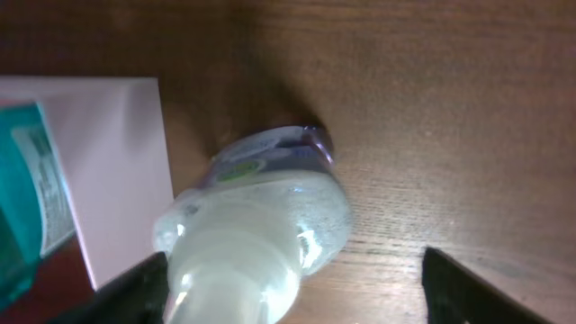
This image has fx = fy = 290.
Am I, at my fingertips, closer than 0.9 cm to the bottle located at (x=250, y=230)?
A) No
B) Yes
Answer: A) No
